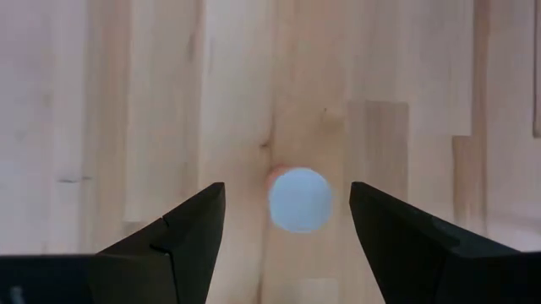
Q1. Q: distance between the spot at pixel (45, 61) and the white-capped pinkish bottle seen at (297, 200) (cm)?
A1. I'd say 17.3 centimeters.

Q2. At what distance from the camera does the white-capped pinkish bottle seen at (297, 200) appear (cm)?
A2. It's roughly 11.2 centimeters from the lens.

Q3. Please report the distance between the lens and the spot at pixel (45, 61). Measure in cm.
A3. Roughly 16.5 centimeters.

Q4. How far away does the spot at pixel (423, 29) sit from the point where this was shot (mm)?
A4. 179 millimeters, roughly.

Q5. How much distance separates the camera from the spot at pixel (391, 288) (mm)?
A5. Close to 80 millimeters.

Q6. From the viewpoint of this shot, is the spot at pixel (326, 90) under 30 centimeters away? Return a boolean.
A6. True

